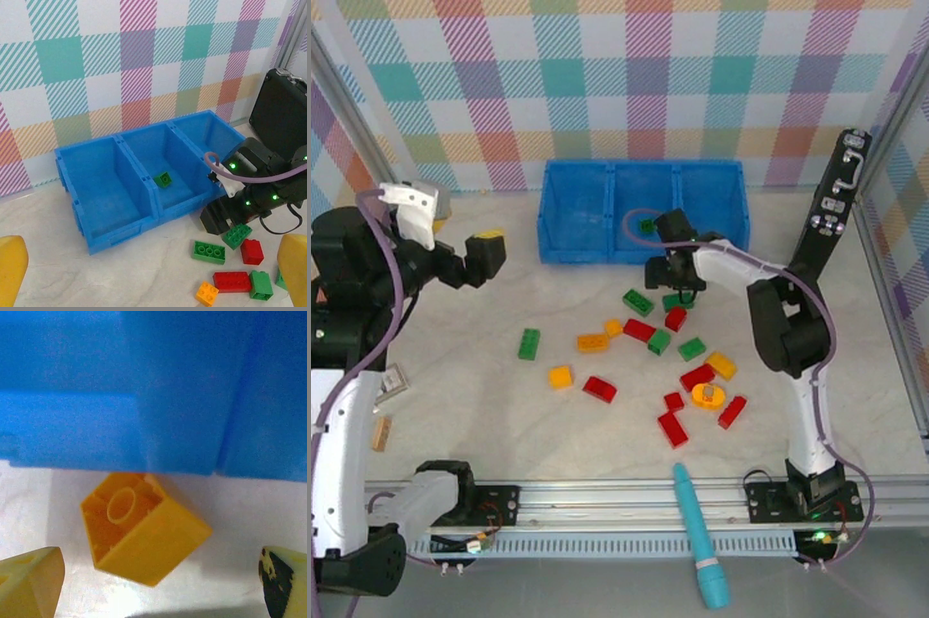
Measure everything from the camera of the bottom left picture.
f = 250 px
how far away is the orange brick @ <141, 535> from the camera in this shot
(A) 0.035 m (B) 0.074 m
(B)
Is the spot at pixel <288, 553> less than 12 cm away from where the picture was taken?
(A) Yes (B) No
(A)
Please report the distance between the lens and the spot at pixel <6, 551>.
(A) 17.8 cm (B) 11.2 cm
(B)
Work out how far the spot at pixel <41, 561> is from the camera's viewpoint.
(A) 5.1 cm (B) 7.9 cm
(B)
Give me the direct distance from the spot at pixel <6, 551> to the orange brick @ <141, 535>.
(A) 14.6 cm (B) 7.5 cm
(B)
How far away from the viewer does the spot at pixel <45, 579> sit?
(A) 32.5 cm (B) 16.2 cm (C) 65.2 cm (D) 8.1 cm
(D)
